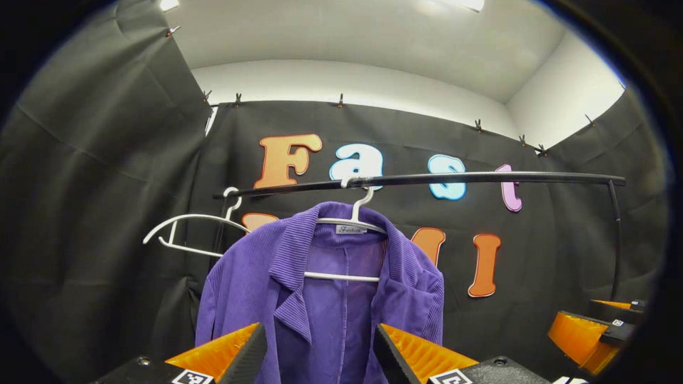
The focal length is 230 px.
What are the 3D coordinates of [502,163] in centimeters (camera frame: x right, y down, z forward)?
(80.8, -19.2, 93.2)

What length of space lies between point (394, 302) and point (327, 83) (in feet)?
6.519

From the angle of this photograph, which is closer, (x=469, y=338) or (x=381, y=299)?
(x=381, y=299)

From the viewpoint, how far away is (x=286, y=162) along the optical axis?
3.047ft

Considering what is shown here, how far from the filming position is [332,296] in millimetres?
328

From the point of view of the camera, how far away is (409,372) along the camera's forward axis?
0.233ft

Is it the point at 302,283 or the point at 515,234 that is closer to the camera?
the point at 302,283

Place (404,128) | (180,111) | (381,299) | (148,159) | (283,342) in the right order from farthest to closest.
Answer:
1. (404,128)
2. (180,111)
3. (148,159)
4. (381,299)
5. (283,342)

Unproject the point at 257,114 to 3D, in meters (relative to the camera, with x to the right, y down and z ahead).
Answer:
(-0.399, -0.442, 1.008)

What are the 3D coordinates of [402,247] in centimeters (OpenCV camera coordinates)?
(10.0, 9.9, 34.8)

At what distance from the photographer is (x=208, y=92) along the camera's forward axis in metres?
0.984

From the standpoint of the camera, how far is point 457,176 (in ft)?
1.068

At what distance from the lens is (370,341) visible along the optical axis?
1.063 feet

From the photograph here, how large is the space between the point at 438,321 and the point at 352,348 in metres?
0.166

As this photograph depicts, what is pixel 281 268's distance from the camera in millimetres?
286

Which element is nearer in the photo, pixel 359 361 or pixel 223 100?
pixel 359 361

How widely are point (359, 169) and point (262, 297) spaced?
73.7 centimetres

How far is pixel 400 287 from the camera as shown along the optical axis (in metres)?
0.323

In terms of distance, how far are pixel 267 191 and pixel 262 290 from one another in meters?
0.257

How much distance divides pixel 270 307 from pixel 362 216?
8.46 inches

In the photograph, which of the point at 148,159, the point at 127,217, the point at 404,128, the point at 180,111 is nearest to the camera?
the point at 127,217

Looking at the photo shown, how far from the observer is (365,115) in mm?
1013

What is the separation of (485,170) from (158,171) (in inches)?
54.37
